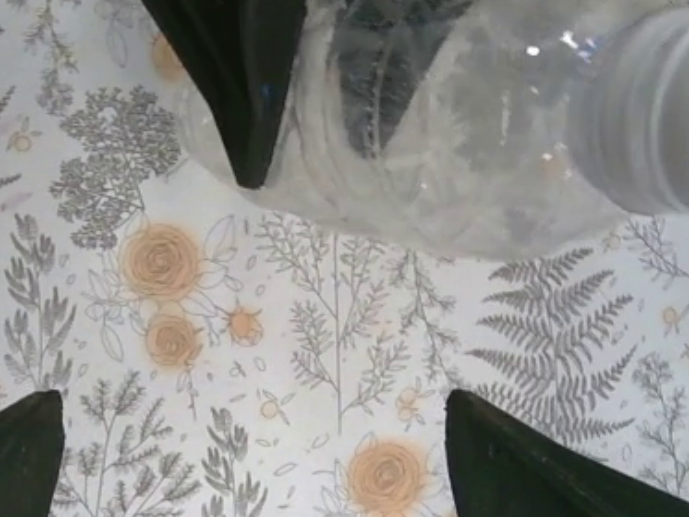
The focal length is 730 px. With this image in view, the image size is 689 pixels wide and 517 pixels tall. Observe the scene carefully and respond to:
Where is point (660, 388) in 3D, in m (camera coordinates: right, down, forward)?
(0.182, 0.076, 0.438)

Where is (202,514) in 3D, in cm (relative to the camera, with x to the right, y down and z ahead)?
(-7.7, 13.9, 38.1)

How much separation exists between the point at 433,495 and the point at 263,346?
0.13 meters

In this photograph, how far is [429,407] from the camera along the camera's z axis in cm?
40.7

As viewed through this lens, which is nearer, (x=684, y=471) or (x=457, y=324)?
(x=457, y=324)

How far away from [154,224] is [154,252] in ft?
0.05

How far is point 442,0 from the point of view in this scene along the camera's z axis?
0.446 ft

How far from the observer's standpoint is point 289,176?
0.706 ft

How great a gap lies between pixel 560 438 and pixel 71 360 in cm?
27.8

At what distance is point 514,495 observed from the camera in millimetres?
110

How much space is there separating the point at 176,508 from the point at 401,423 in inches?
5.21

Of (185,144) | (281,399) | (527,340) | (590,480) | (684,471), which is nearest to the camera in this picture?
(590,480)

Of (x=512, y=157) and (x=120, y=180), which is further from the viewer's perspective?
(x=120, y=180)

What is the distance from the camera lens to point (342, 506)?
15.69 inches

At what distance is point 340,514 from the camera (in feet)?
1.31

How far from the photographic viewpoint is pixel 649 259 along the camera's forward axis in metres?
0.43

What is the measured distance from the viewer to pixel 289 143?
206 millimetres

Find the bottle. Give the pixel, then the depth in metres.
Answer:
(481, 106), 0.131 metres
